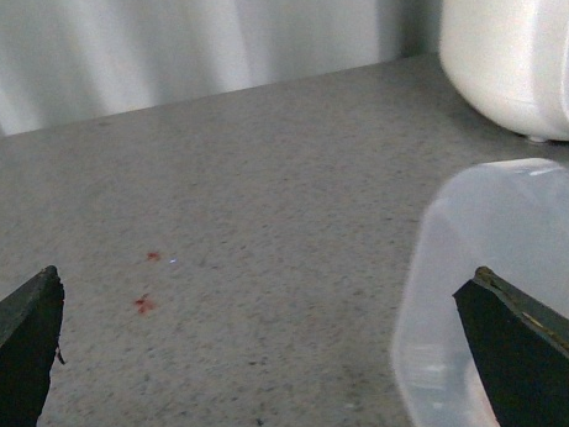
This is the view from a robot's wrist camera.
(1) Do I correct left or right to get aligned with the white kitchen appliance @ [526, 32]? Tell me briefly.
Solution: Confirmed: right.
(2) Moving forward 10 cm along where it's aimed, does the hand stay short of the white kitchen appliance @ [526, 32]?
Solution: Yes
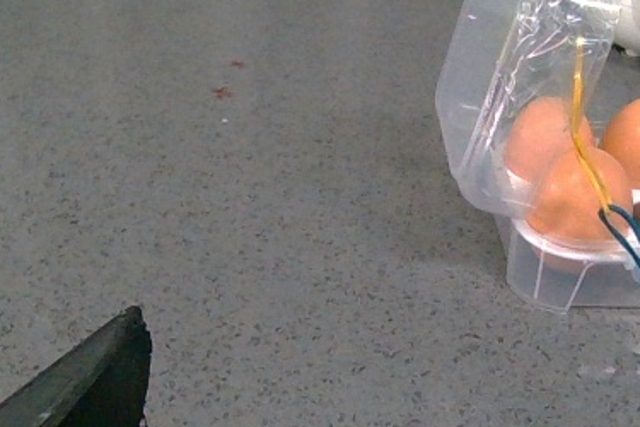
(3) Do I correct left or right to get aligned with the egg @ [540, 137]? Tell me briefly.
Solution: Confirmed: right.
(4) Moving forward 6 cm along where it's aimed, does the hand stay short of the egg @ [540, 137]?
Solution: Yes
